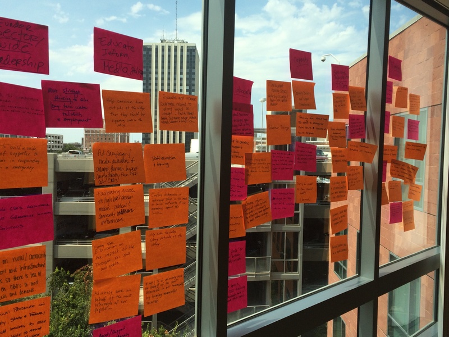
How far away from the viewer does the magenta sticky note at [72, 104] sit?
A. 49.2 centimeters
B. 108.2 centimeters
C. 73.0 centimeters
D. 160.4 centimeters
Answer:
D. 160.4 centimeters
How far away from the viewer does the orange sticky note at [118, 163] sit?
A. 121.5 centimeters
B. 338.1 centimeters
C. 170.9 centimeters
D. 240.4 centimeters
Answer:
C. 170.9 centimeters
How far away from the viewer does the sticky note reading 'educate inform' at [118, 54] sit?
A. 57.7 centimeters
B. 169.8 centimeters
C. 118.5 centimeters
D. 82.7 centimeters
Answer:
B. 169.8 centimeters
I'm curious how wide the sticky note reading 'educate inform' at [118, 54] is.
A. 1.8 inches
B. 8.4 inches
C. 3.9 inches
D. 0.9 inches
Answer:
B. 8.4 inches
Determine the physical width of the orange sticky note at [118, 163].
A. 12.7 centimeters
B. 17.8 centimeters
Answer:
B. 17.8 centimeters
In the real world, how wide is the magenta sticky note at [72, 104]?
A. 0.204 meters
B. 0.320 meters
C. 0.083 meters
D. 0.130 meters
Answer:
A. 0.204 meters
